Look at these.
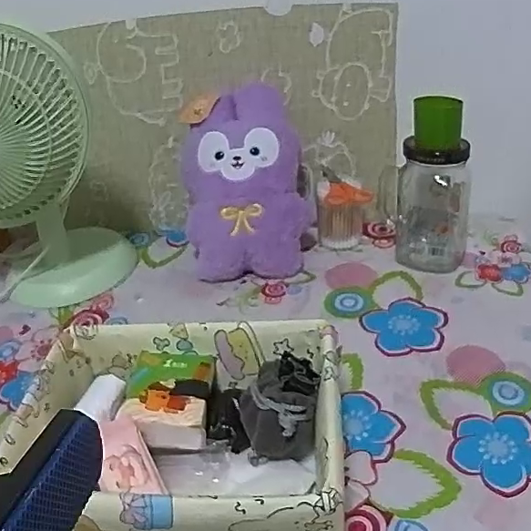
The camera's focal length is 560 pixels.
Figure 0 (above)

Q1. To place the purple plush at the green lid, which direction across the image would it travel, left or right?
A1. right

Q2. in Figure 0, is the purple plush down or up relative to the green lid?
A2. down

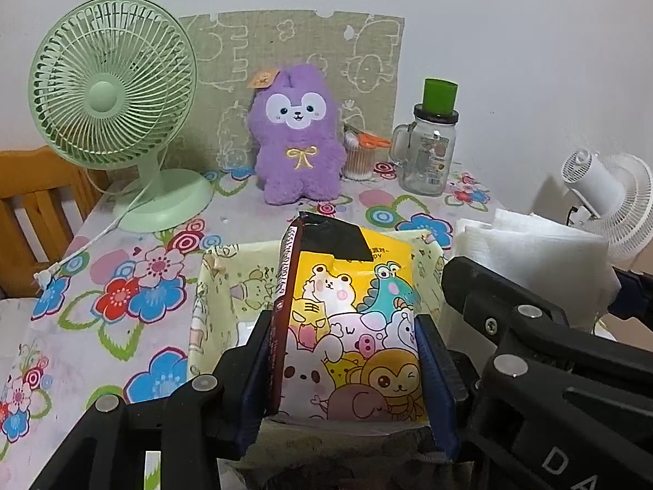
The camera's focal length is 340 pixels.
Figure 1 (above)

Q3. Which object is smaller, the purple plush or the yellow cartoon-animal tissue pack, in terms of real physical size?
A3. the yellow cartoon-animal tissue pack

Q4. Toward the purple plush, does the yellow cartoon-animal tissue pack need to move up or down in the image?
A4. up

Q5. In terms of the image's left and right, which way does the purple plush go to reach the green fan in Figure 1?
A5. left

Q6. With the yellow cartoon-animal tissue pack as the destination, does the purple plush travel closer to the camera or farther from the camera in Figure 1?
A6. closer

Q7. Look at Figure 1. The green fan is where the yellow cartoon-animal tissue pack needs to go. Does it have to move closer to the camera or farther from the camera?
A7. farther

